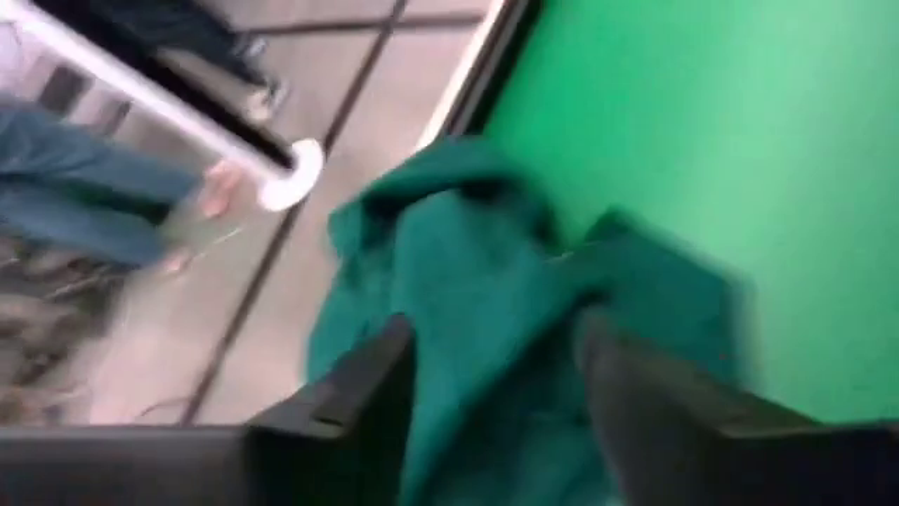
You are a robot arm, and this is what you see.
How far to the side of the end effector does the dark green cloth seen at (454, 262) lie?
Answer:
1.0cm left
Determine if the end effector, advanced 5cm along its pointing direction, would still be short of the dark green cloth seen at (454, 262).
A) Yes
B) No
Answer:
A
